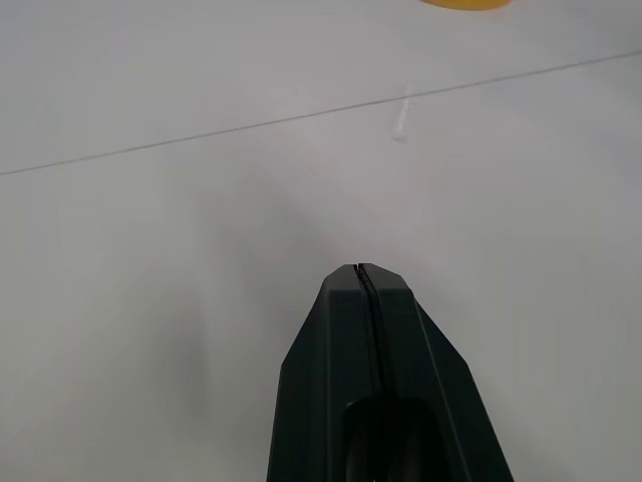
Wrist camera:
camera-to-point at (327, 294) distance	7.3 centimeters.
the point at (401, 314) distance from viewpoint	6.9 centimeters.
the point at (345, 275) depth	8.3 centimeters.
camera distance the point at (206, 396) minus the point at (305, 328)	6.5 centimeters.
depth at the point at (388, 299)	7.1 centimeters.
the point at (395, 451) range from camera	6.1 centimeters.
